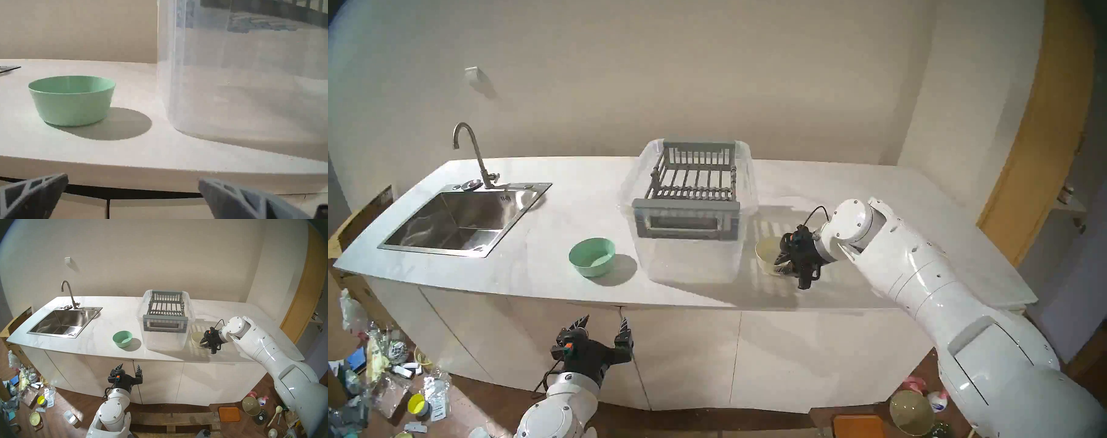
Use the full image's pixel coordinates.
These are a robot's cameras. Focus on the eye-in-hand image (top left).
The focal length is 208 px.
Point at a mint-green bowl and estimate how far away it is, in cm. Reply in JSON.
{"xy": [71, 99], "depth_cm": 23.7}
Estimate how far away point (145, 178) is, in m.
0.191
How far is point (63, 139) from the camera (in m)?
0.234
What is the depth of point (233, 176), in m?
0.186
